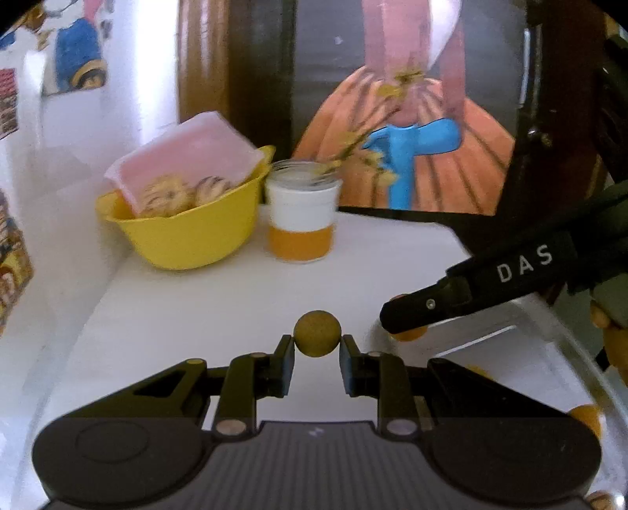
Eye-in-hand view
- What is the depth value of the yellow bowl (centimetres)? No need to be exact. Reply in plain English.
- Roughly 27 cm.
- Determine the length of the white-and-orange cup. Answer in centimetres. No need to be exact. Reply in plain English.
- I'd guess 12 cm.
- Before I do anything, I need to know how wide the white-and-orange cup is. Answer in centimetres. No need to be exact. Reply in plain English.
- roughly 7 cm
